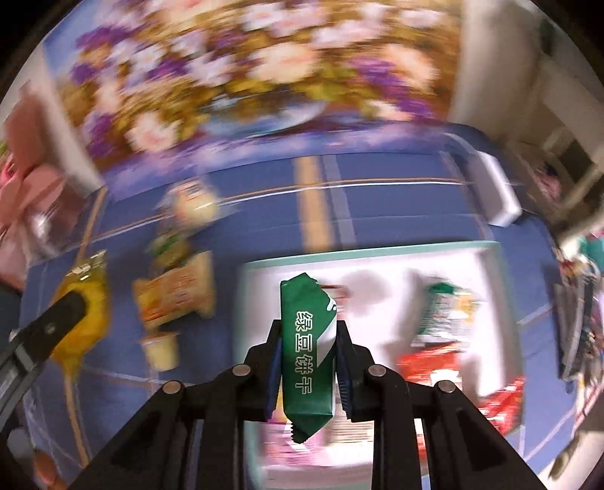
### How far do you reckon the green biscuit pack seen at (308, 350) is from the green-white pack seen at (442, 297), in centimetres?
approx. 15.5 centimetres

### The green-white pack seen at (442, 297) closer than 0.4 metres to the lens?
yep

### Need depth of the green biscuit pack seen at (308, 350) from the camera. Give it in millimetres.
approx. 99 millimetres

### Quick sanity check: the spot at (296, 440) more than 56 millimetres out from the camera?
yep

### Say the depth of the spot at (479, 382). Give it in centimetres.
approx. 17.5 centimetres

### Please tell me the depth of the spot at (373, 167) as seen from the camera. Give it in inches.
approx. 11.7 inches

